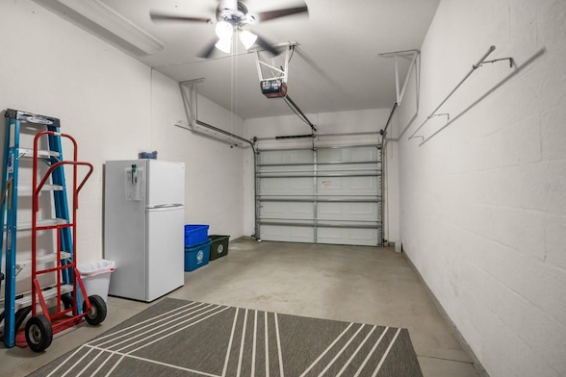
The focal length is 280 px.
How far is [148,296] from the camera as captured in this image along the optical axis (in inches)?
113

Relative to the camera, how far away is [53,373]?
1747mm

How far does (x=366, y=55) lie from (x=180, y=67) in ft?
8.54

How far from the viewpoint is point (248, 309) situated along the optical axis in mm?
2771

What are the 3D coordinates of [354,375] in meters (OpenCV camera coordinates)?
(0.46, 1.20, 1.80)

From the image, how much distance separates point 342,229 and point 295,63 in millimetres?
3764

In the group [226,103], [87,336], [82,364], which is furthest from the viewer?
[226,103]

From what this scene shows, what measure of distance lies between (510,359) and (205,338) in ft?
6.49

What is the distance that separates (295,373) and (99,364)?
52.7 inches

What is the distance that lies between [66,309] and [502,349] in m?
3.31

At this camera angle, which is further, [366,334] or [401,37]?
[401,37]

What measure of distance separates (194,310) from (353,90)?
435 centimetres

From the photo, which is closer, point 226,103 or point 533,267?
point 533,267

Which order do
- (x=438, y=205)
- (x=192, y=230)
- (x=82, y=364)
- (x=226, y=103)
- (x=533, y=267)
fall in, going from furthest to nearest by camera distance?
(x=226, y=103) → (x=192, y=230) → (x=438, y=205) → (x=82, y=364) → (x=533, y=267)

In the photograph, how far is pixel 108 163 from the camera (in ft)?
10.1

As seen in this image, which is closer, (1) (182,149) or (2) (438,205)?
(2) (438,205)

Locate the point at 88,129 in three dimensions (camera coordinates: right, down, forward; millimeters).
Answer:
(-2134, -649, 2935)

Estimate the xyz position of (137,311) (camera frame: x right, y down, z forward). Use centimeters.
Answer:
(-145, 122, 269)

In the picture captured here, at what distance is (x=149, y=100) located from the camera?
385cm

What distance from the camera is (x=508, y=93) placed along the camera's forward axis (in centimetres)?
144

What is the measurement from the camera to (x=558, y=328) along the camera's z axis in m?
1.11

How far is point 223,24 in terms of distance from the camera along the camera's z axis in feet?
7.96

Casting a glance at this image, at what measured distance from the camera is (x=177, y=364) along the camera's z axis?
187 centimetres
